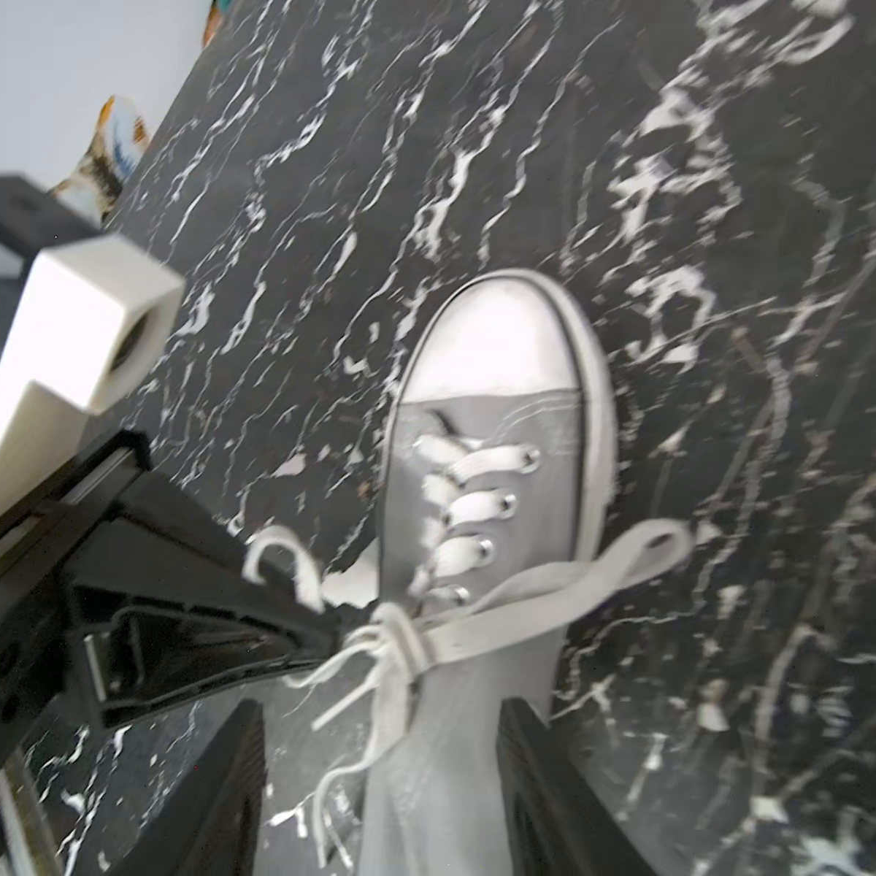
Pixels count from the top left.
Input: in the photo, which way should the gripper shift sideways to get out of the way of the white toe cap at [493, 348]?
Output: left
Input: Which sideways move, left or right, lines the gripper up with the shoe?
Output: right
